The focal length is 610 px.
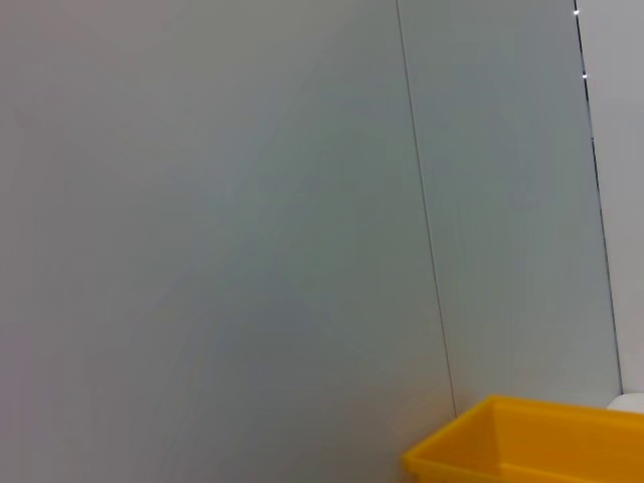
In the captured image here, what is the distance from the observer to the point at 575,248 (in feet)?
2.43

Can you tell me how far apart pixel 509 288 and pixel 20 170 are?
47.7 centimetres

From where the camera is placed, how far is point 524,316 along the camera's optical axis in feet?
2.10

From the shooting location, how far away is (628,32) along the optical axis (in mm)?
740

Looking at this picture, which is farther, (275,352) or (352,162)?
(352,162)

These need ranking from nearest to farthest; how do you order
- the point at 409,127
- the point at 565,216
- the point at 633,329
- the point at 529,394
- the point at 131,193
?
the point at 131,193, the point at 409,127, the point at 529,394, the point at 565,216, the point at 633,329

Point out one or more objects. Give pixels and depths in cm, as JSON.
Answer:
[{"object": "yellow trash can", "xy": [532, 444], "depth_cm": 52.5}]

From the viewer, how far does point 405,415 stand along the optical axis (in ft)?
1.59

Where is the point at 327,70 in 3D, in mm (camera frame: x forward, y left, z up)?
(440, -9, 124)

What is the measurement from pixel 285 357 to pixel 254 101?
16.6cm

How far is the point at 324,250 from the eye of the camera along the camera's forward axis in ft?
1.41

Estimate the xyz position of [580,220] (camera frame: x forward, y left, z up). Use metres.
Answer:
(0.753, -0.323, 0.028)

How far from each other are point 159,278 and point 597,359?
0.63 m

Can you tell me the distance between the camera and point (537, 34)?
2.265ft

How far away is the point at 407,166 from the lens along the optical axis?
0.50 metres

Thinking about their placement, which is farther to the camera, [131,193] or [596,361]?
[596,361]

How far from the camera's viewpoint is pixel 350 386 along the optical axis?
0.44m

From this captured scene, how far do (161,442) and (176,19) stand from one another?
9.26 inches
